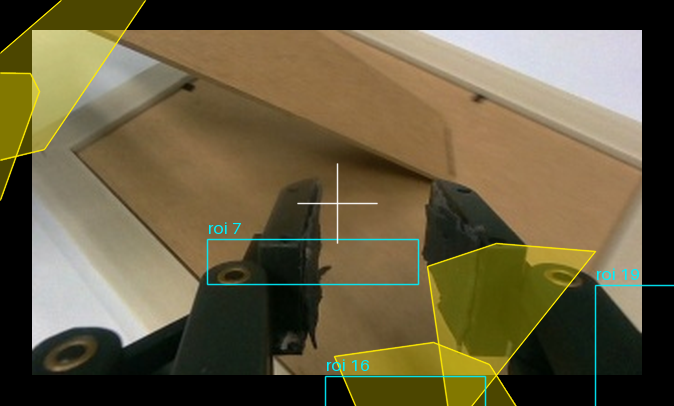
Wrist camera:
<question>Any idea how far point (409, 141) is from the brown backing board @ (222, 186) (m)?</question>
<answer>Looks like 0.082 metres.</answer>
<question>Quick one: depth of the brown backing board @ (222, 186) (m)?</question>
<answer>I'd say 0.173 metres.</answer>
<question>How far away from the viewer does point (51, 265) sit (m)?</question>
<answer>I'd say 0.169 metres.</answer>
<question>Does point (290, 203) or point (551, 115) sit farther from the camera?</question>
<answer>It would be point (551, 115).</answer>
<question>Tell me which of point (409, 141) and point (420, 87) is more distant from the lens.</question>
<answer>Point (420, 87) is the farther one.</answer>
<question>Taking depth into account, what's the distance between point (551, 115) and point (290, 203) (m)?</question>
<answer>Around 0.150 metres, point to point.</answer>
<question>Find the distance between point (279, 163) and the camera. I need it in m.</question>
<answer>It's about 0.180 metres away.</answer>
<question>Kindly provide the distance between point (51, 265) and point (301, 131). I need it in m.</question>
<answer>Somewhere around 0.123 metres.</answer>
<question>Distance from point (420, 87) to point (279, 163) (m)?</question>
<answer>Just about 0.084 metres.</answer>
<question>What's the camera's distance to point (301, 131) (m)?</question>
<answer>It's roughly 0.191 metres from the lens.</answer>
